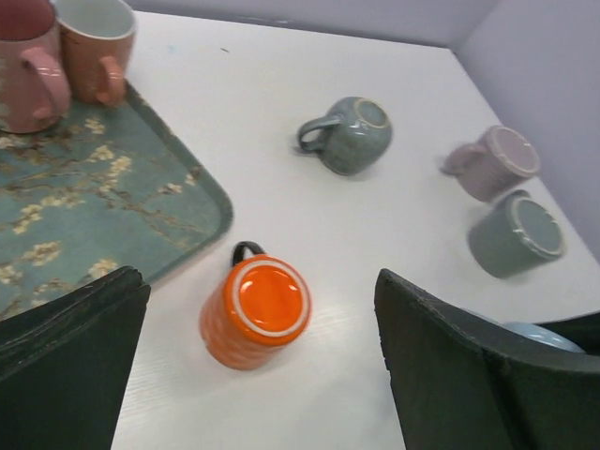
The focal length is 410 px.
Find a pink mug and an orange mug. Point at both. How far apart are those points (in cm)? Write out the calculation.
Pink mug: pixel (23, 93), depth ≈ 37.5 cm
Orange mug: pixel (258, 307), depth ≈ 34.4 cm
Gap across the image ≈ 29.1 cm
Depth gap = 37.5 - 34.4 = 3.1 cm
Straight-line distance = √(gap across the image² + depth gap²) = √(29.1² + 3.1²) = 29.3 cm
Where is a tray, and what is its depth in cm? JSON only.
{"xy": [92, 197], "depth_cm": 41.9}
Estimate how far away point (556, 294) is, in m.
0.628
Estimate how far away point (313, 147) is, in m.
0.560
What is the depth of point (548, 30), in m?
0.774
